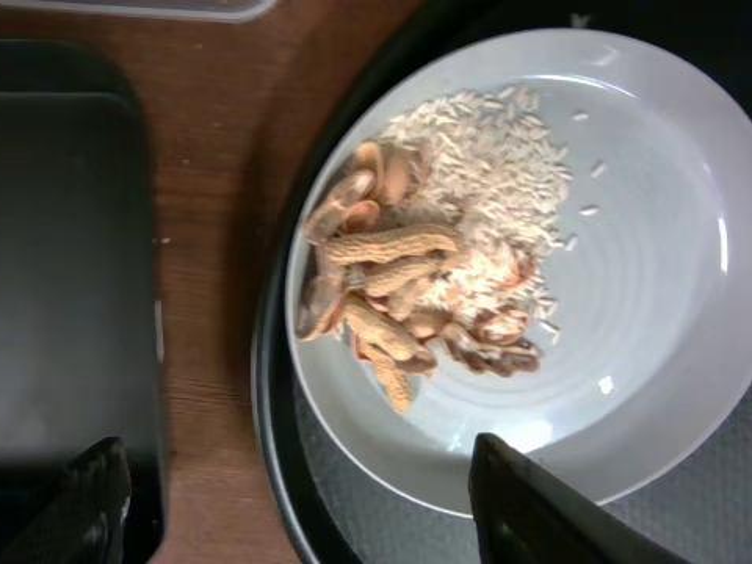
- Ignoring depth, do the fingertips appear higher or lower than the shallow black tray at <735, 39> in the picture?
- lower
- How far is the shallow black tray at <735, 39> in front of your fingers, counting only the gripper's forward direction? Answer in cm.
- 14.4 cm
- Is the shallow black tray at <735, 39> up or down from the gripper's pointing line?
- up
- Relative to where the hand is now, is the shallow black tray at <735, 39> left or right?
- right
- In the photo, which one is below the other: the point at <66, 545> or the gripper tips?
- the point at <66, 545>
